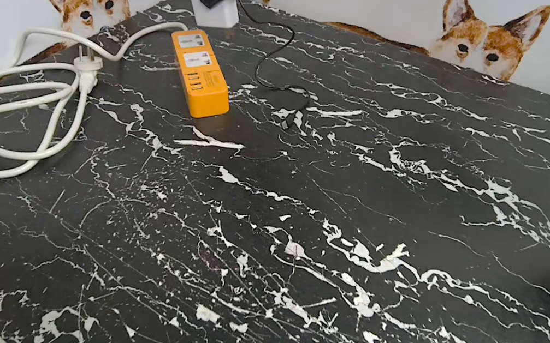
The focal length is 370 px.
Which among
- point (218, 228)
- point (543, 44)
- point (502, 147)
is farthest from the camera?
point (543, 44)

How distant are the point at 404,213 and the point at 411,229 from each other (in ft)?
0.063

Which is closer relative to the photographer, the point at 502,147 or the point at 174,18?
the point at 502,147

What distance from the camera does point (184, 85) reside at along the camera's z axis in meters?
0.475

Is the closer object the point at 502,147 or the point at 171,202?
the point at 171,202

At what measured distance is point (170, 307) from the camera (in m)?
0.299

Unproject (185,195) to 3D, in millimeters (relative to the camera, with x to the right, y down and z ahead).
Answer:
(-89, 22, 376)

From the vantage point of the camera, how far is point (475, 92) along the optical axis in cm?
51.8

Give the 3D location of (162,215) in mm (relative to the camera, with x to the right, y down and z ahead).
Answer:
(-106, 39, 359)

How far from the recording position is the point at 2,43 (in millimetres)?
515

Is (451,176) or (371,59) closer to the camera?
(451,176)

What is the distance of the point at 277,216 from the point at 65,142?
24.2cm

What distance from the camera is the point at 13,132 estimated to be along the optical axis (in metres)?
0.431

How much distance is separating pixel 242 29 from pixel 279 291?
0.454 metres

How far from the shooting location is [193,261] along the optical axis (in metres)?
0.326

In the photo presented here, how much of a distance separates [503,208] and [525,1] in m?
0.327

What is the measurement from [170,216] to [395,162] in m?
0.250

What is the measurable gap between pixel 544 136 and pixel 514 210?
0.152 metres

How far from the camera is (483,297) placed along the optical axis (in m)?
0.309

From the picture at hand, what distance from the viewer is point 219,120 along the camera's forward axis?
0.458 meters

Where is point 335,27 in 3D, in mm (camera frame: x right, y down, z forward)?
(118, -259, 693)

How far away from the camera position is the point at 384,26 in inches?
25.30

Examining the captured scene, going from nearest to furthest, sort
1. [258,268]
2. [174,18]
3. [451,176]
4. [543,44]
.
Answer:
[258,268], [451,176], [543,44], [174,18]
